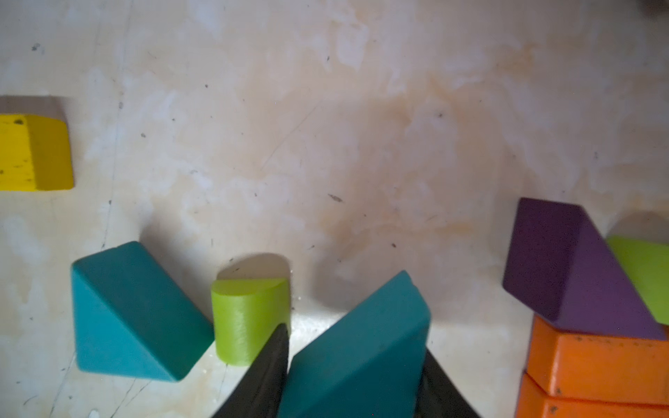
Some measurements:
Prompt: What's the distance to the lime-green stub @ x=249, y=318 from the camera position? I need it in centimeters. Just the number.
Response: 10.2

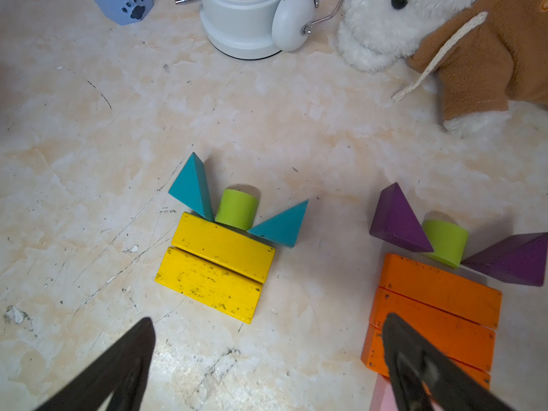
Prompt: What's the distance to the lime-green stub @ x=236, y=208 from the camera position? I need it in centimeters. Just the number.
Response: 20.5

